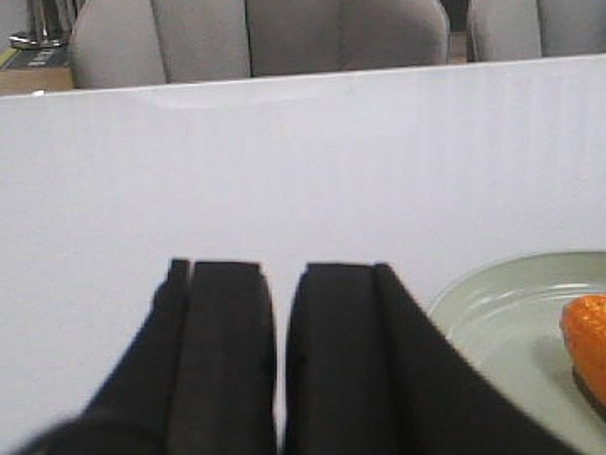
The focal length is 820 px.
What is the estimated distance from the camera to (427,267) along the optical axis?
1.684 feet

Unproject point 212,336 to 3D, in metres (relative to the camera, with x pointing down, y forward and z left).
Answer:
(0.012, 0.095, 0.010)

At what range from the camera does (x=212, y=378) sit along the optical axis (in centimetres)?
8.8

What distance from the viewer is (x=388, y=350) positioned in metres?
0.093

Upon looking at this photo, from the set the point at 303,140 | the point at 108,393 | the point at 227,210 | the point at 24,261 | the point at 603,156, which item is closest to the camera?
the point at 108,393

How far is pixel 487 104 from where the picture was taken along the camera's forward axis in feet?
2.489

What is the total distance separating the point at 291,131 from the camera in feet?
2.378

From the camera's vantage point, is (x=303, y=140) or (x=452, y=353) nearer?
(x=452, y=353)

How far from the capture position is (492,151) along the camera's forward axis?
2.172 ft

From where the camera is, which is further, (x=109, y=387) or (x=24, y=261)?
(x=24, y=261)

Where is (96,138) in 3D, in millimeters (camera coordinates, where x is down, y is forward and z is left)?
(-80, 734, 186)

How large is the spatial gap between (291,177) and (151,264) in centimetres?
15.2

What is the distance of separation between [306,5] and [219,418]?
1073 mm

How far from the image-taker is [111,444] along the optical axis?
76mm

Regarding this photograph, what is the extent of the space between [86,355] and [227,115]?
36.6cm

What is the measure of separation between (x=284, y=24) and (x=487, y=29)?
0.900 feet

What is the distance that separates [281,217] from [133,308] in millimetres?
135

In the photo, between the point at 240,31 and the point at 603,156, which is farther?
the point at 240,31

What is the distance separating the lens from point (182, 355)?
9.1 cm

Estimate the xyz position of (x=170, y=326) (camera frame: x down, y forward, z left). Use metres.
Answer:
(0.011, 0.096, 0.015)

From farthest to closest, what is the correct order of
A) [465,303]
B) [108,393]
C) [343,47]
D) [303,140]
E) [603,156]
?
[343,47] → [303,140] → [603,156] → [465,303] → [108,393]

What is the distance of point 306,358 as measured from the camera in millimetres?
94

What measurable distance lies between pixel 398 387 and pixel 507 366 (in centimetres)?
33.6
